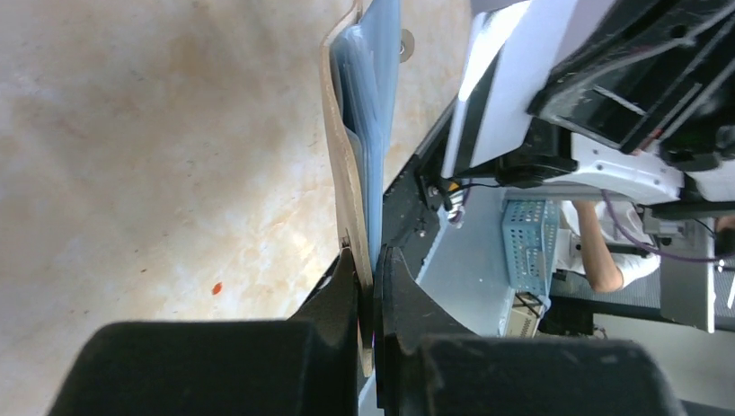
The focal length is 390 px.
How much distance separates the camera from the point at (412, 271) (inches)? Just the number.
17.2
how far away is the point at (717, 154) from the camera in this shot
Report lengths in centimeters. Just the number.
30.4
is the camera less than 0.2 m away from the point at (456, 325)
yes
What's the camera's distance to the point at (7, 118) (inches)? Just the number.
5.6
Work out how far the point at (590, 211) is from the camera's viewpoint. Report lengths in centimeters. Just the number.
128.2
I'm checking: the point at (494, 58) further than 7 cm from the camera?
yes
